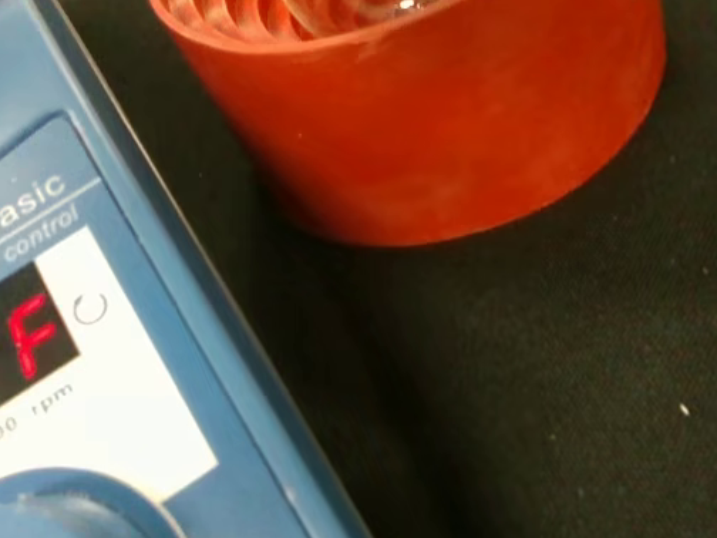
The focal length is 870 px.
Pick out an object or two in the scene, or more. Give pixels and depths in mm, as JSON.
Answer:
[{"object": "stand", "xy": [474, 113], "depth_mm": 144}, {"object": "stirrer", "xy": [32, 423], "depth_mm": 109}]

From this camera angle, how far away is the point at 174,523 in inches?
3.97

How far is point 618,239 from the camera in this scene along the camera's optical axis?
0.153 m

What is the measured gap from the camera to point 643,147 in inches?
6.48

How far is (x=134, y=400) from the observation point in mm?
108

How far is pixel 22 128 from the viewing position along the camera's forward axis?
0.129 metres

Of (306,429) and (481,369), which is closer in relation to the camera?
(306,429)

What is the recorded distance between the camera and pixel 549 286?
0.152 metres

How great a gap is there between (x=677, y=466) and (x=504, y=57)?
0.067 meters

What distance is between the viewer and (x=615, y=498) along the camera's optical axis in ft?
0.412

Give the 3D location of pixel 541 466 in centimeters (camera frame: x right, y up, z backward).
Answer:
(2.8, -3.0, -13.2)

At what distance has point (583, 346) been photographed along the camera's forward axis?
142mm

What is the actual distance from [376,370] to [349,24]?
7.0cm

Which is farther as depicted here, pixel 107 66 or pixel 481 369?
pixel 107 66

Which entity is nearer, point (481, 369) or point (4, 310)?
point (4, 310)

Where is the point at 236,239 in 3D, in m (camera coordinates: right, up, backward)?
(-0.026, 0.006, -0.186)

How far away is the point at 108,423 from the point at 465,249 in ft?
0.259

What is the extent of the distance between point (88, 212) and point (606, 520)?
85mm
